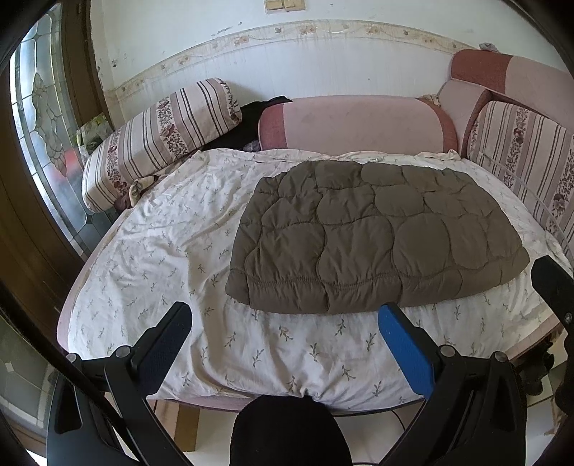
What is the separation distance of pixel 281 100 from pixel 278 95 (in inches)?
2.87

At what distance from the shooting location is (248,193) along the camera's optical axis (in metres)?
0.611

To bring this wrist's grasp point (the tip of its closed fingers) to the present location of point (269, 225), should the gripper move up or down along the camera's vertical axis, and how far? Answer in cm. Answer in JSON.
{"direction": "up", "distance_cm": 5.7}

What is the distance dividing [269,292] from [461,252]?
28.2 centimetres

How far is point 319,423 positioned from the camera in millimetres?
187

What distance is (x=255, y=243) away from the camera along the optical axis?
32.1 cm

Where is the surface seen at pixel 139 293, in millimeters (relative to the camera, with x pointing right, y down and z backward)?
(-295, 110, -364)

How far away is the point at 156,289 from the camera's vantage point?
37.1cm

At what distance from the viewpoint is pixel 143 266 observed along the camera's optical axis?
1.403ft

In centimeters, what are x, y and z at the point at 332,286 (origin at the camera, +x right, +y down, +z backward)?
(5.8, 5.8, -26.3)

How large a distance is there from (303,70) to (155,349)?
3.580ft

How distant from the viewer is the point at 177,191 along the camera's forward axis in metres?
0.683

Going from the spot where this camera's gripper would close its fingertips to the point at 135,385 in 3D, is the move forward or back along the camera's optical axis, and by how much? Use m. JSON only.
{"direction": "back", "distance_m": 0.085}

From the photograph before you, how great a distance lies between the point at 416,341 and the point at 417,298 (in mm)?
223

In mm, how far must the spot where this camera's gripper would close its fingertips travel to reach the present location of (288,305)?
148

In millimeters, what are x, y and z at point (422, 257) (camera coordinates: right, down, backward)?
(179, 24, -248)

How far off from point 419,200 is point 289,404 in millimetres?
360

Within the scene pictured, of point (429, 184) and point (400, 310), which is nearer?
point (400, 310)

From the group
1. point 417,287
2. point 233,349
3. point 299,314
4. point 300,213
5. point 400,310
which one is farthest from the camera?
point 300,213

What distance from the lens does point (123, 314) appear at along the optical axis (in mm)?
320

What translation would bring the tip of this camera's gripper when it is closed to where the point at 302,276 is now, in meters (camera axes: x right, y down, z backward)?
(0.021, 0.011, -0.143)

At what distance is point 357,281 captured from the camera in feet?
0.839

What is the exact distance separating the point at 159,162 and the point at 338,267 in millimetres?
780

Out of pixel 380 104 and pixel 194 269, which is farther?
pixel 380 104

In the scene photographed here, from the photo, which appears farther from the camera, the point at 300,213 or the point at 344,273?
the point at 300,213

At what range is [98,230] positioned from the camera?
0.826 m

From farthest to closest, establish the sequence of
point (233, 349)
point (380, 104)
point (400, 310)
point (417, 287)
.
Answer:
point (380, 104) → point (233, 349) → point (417, 287) → point (400, 310)
